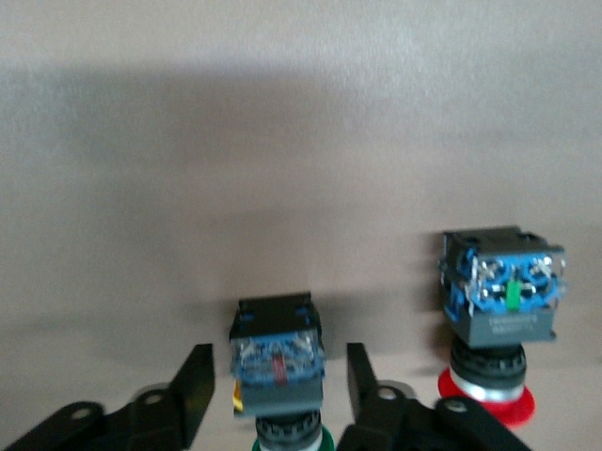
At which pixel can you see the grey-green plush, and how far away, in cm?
No grey-green plush in view, so I can't say.

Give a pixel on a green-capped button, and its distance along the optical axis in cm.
<277, 363>, 13.1 centimeters

